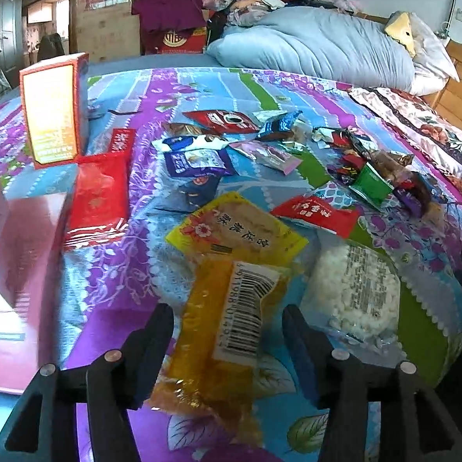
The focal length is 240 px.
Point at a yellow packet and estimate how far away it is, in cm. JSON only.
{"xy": [230, 225], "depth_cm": 18.0}
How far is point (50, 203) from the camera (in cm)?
17.3
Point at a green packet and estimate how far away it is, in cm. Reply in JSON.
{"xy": [371, 186], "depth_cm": 25.7}
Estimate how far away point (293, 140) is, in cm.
31.8
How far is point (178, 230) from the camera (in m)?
0.172
